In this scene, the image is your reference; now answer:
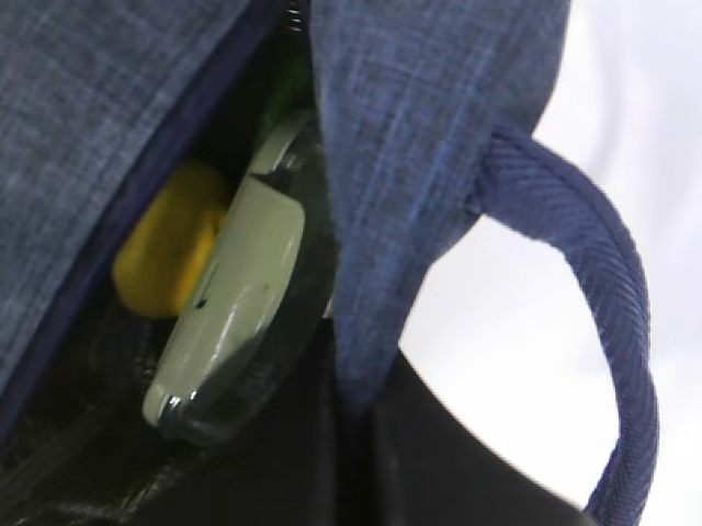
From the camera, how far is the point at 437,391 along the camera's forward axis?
0.301 metres

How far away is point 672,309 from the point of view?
28.7 centimetres

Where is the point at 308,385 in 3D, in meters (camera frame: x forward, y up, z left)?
(0.090, -0.024, 0.007)

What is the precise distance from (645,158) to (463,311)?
0.126 metres

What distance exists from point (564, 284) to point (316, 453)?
0.252 metres

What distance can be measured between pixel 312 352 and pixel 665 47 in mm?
284

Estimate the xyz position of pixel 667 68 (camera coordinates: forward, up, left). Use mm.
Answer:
(288, 93, -166)

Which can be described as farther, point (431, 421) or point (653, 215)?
point (653, 215)

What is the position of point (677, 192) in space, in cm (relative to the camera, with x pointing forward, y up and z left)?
(28.7, 2.7, -17.1)

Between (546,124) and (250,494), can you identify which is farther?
(546,124)

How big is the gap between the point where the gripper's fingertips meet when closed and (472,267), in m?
0.189

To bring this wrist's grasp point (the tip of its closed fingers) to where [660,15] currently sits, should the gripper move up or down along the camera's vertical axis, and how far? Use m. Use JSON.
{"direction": "up", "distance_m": 0.147}

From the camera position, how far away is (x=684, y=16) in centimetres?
28.8

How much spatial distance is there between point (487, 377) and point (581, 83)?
168 mm

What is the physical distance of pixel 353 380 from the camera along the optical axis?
0.311ft

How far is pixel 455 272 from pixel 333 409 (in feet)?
0.729

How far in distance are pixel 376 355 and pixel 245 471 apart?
3.6 cm

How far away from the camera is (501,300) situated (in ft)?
0.972

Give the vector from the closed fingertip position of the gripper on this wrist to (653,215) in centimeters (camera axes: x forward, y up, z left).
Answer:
(16.7, 4.0, -16.0)

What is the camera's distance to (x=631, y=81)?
29.0 cm

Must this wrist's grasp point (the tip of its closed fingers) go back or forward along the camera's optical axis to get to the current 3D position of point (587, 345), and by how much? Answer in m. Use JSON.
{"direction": "forward", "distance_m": 0.170}

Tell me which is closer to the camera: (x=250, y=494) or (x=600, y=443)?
(x=250, y=494)

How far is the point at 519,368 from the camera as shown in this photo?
0.296m

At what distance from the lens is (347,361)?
0.095 m

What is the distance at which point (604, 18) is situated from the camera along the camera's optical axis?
0.959 ft
